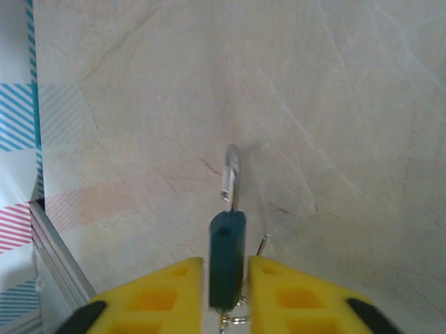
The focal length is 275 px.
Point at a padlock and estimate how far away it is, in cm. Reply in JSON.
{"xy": [228, 256], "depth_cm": 8.9}
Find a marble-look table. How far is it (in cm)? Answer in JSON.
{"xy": [348, 104], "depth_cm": 8.3}
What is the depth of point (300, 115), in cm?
9.4
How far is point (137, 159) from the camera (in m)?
0.170
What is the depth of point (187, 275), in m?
0.076
